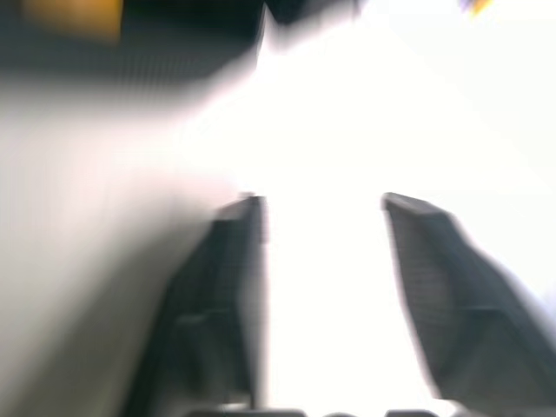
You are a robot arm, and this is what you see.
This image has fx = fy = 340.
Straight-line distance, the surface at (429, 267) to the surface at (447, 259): 0.6 centimetres.
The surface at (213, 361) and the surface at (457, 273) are 4.8 centimetres apart.
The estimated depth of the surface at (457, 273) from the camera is 6.4 centimetres.
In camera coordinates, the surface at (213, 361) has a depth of 6.1 centimetres.
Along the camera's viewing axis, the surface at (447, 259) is 6.6 centimetres out.
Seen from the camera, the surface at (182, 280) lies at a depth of 6.4 centimetres.
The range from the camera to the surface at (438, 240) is 7.0 centimetres.
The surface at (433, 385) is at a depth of 7.1 centimetres.
